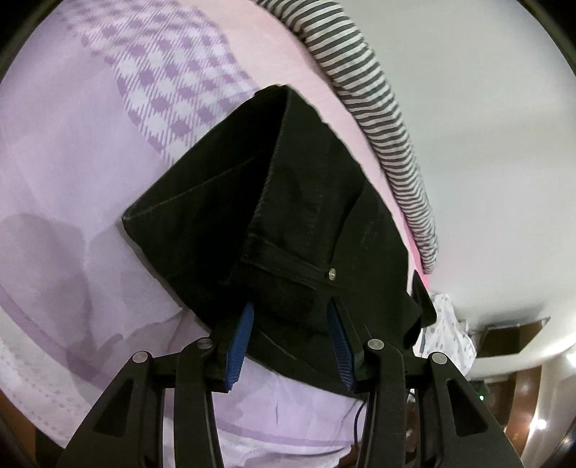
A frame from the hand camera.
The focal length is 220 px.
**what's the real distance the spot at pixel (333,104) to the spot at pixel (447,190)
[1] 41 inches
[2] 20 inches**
[2]

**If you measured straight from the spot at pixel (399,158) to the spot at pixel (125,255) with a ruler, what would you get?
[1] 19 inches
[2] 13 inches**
[1]

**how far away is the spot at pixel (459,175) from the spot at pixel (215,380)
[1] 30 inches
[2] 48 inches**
[1]

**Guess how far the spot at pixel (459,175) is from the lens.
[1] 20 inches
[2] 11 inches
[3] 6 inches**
[1]

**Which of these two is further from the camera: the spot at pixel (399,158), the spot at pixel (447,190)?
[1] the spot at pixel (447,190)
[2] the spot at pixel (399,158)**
[1]

